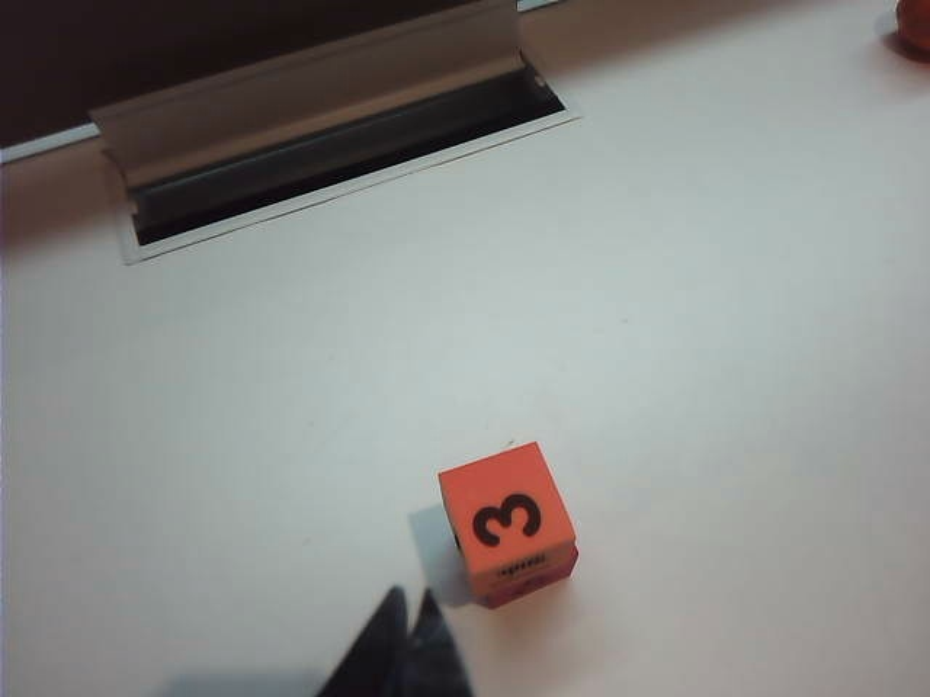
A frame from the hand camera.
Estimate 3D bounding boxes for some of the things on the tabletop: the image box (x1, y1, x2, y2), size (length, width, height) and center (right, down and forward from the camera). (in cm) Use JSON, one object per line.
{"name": "orange cube", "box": [439, 443, 578, 607], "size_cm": [5.3, 5.2, 10.0], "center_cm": [2.1, 10.0, 34.5]}

